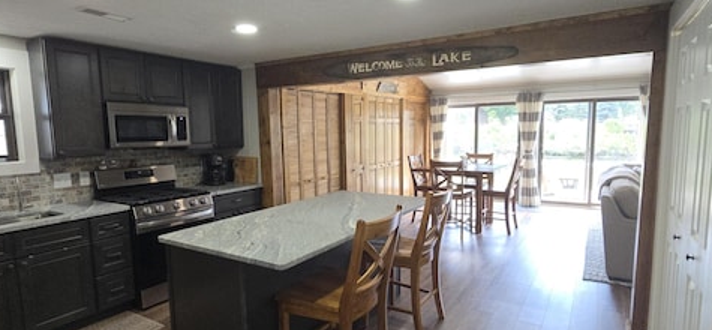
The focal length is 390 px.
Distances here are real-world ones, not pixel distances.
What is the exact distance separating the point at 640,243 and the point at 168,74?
161 inches

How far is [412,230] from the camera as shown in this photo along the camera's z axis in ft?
17.4

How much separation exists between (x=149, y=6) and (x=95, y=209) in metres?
1.69

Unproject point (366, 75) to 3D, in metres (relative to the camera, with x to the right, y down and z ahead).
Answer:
(0.10, -0.81, 3.61)

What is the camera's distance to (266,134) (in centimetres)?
433

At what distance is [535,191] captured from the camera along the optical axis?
681cm

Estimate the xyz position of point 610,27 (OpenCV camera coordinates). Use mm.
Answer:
(1637, -879, 2524)

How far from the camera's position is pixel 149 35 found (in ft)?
10.0

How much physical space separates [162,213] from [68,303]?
0.89 meters

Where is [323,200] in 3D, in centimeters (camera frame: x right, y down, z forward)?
(-26, 28, 317)

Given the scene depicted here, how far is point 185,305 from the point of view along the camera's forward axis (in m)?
2.16

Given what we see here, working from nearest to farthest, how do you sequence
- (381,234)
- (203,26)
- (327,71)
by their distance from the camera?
(381,234) → (203,26) → (327,71)

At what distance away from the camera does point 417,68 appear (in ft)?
10.9

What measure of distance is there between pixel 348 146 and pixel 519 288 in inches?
113

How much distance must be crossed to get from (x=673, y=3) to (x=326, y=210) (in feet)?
8.03

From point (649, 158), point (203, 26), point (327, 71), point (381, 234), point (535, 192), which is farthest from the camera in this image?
point (535, 192)

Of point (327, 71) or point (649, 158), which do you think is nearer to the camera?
point (649, 158)

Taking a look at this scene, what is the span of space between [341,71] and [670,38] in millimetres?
2454

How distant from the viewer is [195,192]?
375cm

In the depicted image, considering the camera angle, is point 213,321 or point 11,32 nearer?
point 213,321

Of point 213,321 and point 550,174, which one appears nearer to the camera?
point 213,321

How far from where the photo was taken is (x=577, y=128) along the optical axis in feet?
21.8

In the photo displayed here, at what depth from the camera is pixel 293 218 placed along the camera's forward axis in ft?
8.42
